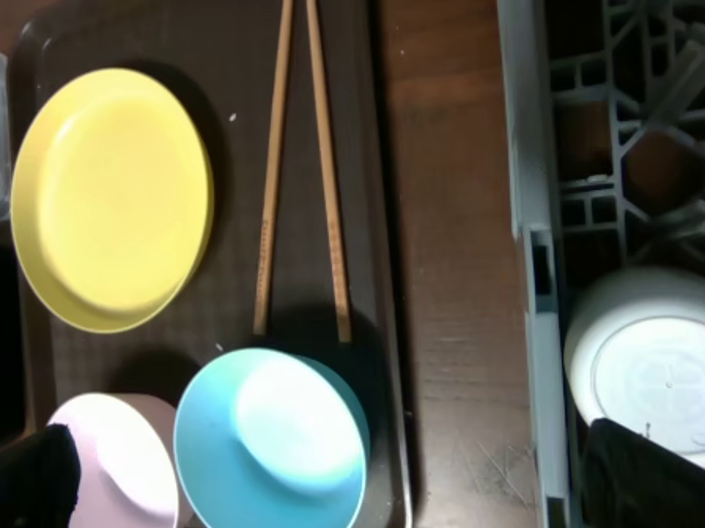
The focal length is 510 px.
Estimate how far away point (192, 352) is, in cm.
35.3
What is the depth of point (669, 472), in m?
0.073
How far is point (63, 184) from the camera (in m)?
0.393
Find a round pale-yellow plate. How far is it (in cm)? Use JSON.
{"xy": [112, 178], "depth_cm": 37.5}
